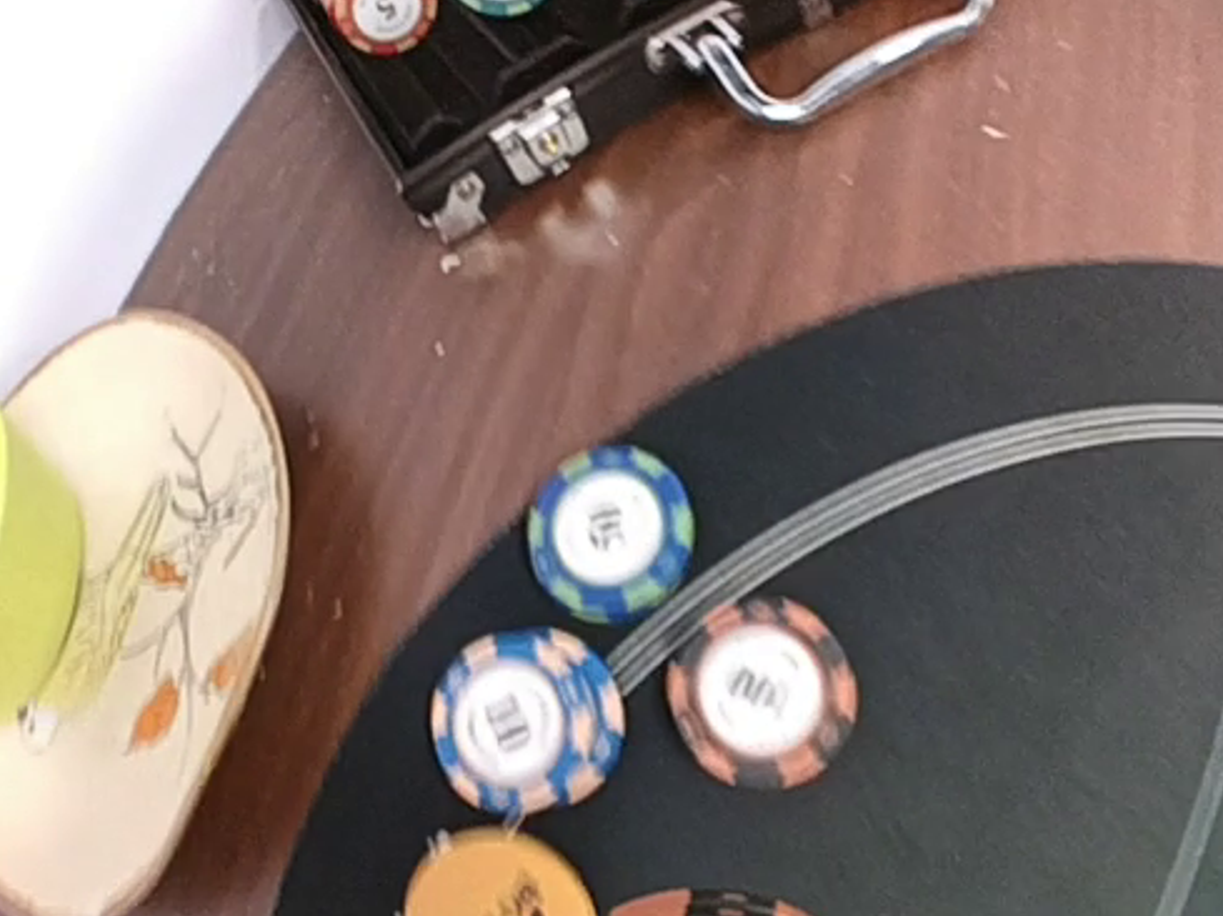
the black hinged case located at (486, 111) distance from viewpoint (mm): 222
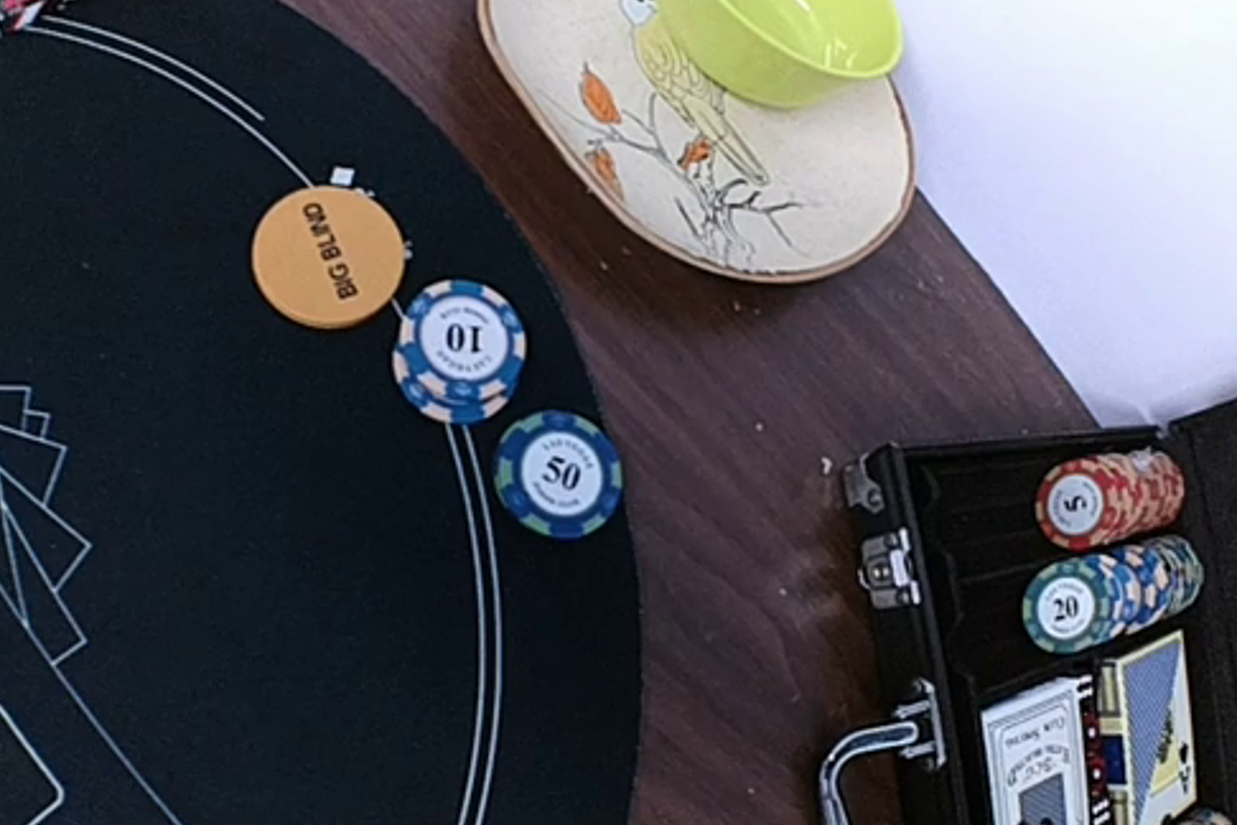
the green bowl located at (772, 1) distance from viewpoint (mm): 351
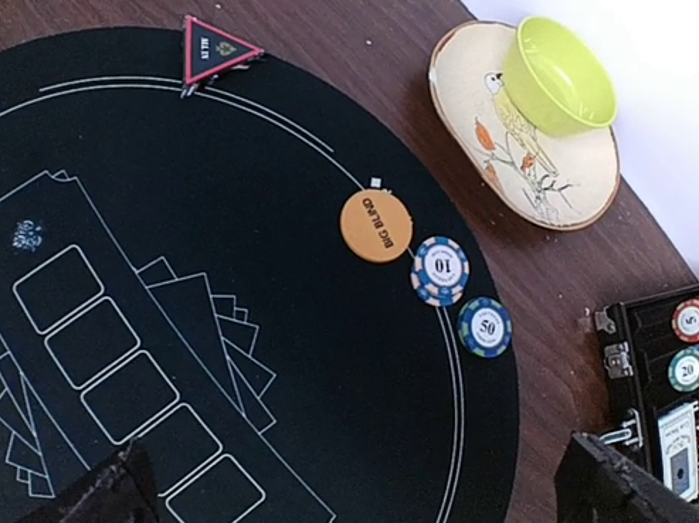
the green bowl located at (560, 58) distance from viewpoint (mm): 395
